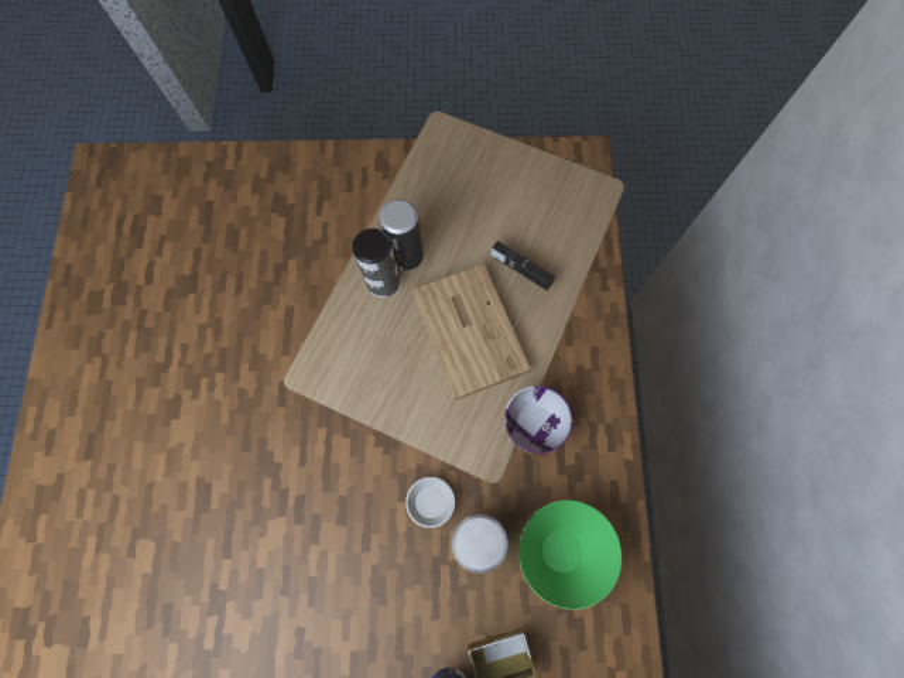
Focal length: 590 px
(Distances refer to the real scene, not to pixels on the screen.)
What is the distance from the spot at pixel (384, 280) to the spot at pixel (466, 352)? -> ~6.3 inches
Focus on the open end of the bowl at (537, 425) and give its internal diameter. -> ~3.5 inches
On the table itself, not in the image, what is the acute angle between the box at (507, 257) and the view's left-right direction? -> ~35 deg
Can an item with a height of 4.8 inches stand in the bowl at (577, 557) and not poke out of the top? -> no
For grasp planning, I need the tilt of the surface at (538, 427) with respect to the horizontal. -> ~0 deg
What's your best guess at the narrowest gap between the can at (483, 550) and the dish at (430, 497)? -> ~0.6 inches
